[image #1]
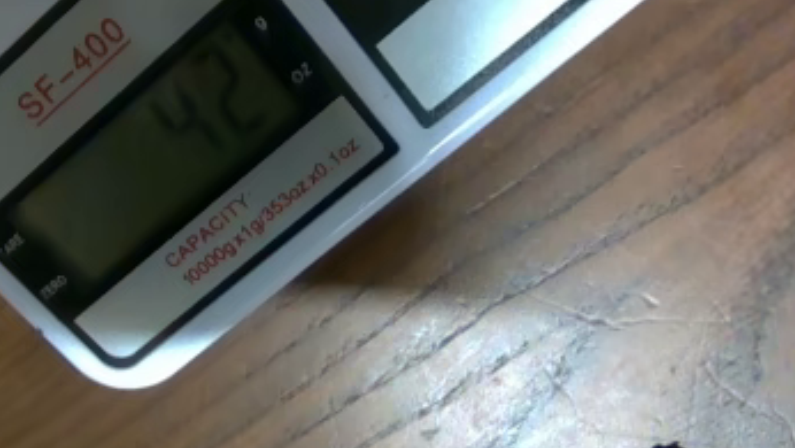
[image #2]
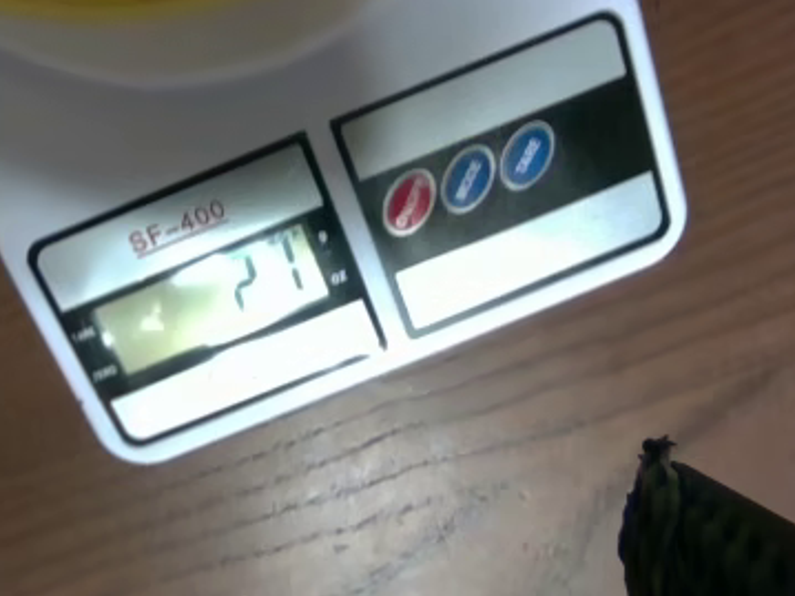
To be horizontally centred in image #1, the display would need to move right.
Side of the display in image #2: left.
